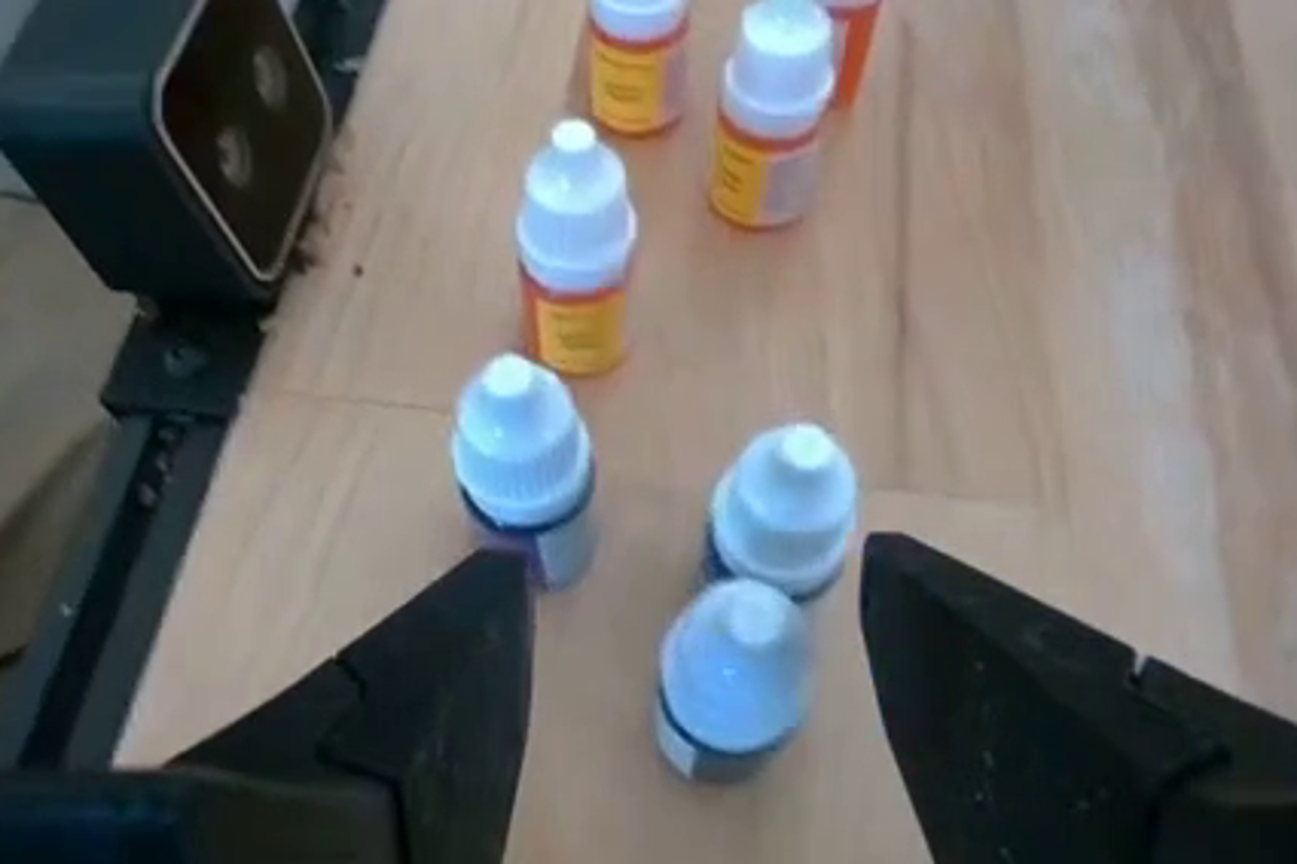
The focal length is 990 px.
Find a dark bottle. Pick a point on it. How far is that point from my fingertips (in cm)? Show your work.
Where the fingertips would meet: pixel (701, 570), depth ≈ 10.9 cm
Dark bottle: pixel (733, 673), depth ≈ 10.8 cm
Ahead = object depth - fingertip depth = 10.8 - 10.9 = -0.1 cm
Right of the fingertips ≈ 0.3 cm
Down from the fingertips ≈ 1.1 cm
Total distance = sqrt(ahead^2 + right^2 + down^2) = sqrt((-0.1)^2 + 0.3^2 + 1.1^2) = 1.1 cm
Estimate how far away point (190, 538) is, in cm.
15.8
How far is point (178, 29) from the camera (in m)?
0.139
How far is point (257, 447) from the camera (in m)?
0.166
